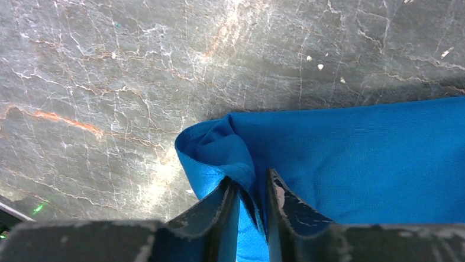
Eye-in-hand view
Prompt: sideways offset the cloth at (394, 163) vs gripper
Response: 80 mm right

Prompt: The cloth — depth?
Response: 142 mm

